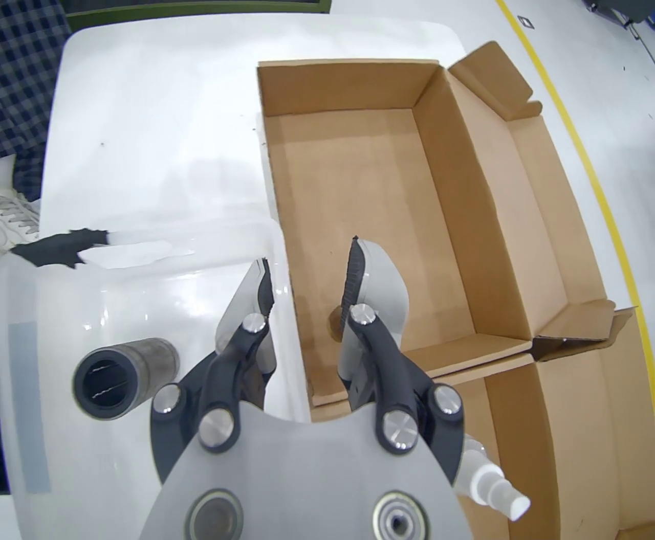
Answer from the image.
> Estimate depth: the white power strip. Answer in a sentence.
I don't see any white power strip in this image.
> Find a small white spray bottle. Give the pixel, then the depth in centimeters.
column 492, row 485, 13.3 cm
